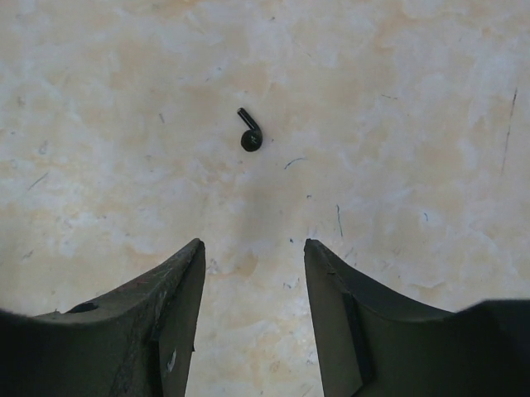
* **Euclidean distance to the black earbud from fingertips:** 10.8 cm.
